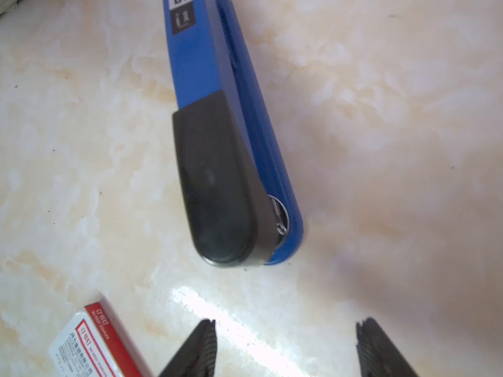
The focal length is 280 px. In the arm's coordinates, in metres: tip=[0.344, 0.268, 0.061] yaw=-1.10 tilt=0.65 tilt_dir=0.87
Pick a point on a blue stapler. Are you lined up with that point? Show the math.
Blue stapler: at (239, 200)
Going straight down, the gripper lands at: (311, 292)
Gap right in the image ≈ -0.014 m
Gap up in the image ≈ 0.043 m
Image right, in the arm's axes = (cos(yaw), sin(yaw)) = (cos(-1.10), sin(-1.10)) = (0.454, -0.891)
Image up, in the arm's axes = (-sin(yaw), cos(yaw)) = (0.891, 0.454)
Move = gap right · image right + gap up · image up = -0.014 · (0.454, -0.891) + 0.043 · (0.891, 0.454) = (0.032, 0.032) m
Target = tip + move = (0.344, 0.268) + (0.032, 0.032) = (0.376, 0.300) m
Length of the move = √(0.032² + 0.032²) = 0.045 m
Lined up (within 0.02 m)? 0.045 ≥ 0.02, so no
